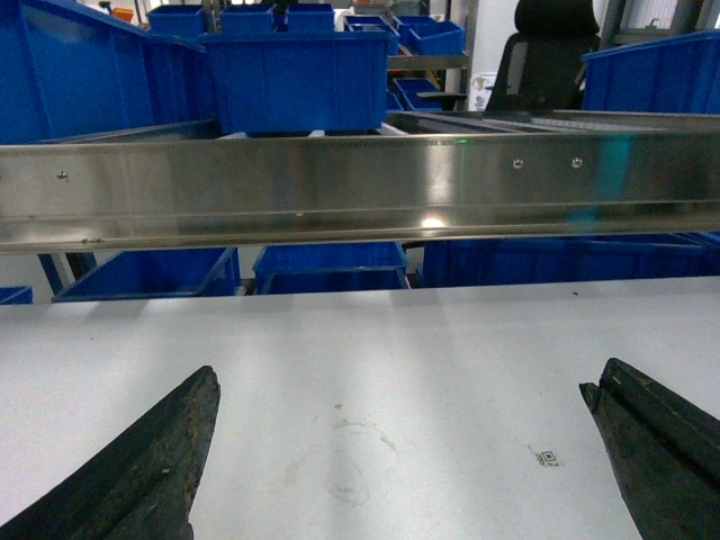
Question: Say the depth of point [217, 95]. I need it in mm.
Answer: 829mm

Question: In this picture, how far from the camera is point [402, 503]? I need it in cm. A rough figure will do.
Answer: 30cm

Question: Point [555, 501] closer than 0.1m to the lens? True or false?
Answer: false

